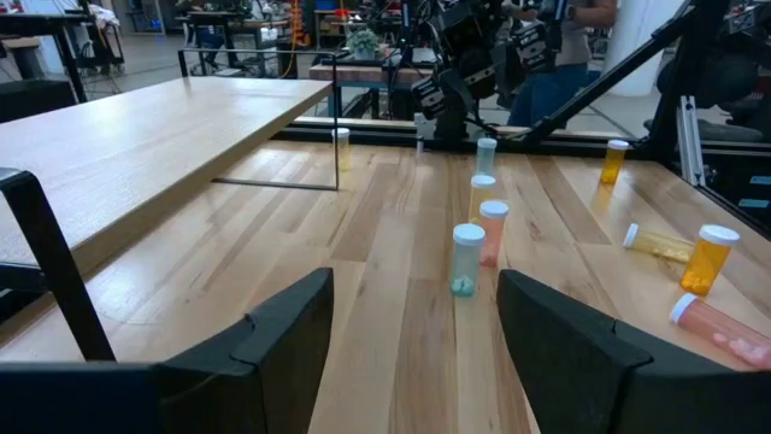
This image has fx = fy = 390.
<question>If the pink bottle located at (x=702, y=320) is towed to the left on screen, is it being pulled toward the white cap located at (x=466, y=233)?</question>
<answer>yes</answer>
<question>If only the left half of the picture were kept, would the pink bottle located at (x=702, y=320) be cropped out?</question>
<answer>yes</answer>
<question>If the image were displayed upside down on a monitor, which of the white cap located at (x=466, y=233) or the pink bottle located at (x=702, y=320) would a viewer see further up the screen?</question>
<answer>the pink bottle</answer>
